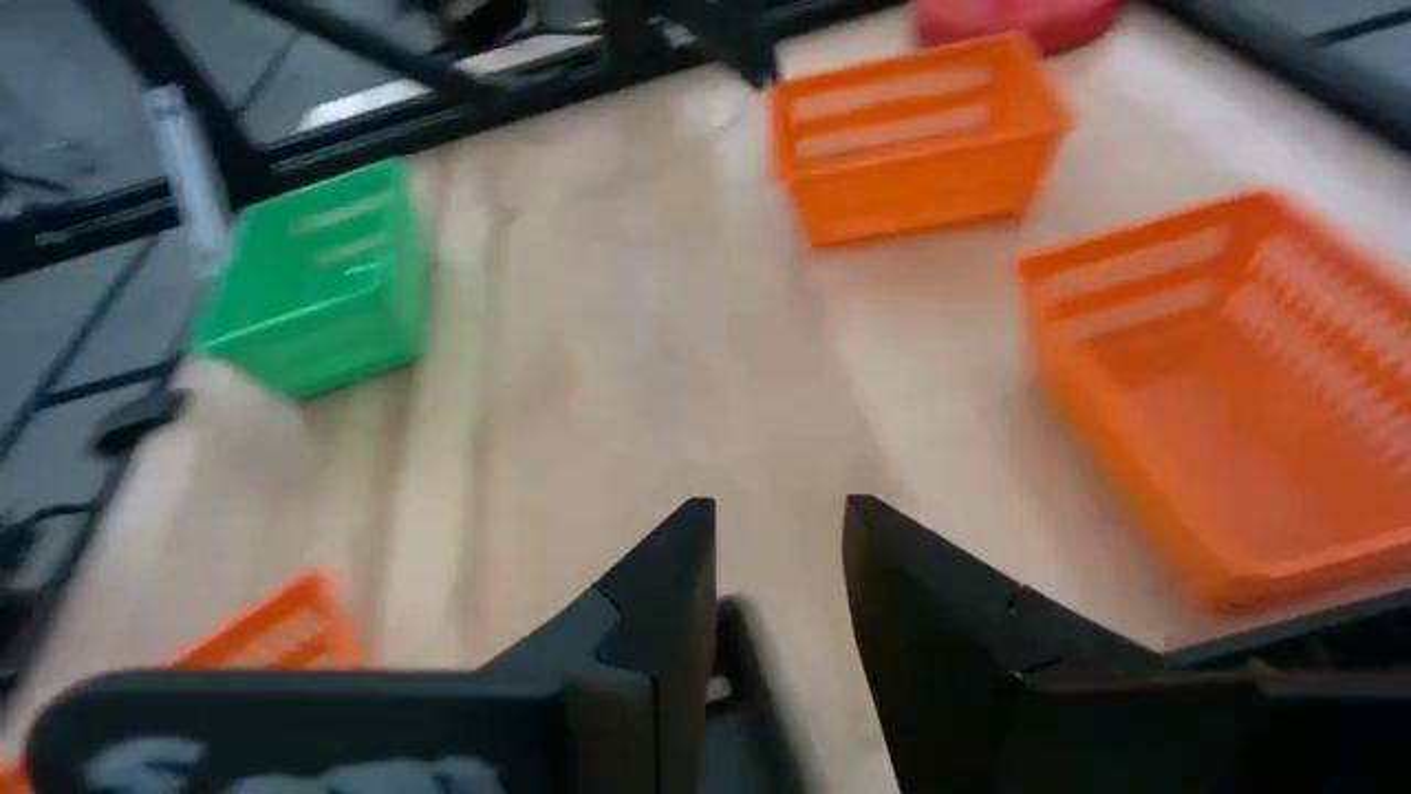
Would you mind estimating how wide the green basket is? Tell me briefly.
The real width of the green basket is roughly 13.4 cm.
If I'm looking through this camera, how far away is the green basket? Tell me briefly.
From the lens, the green basket is about 39.4 cm away.
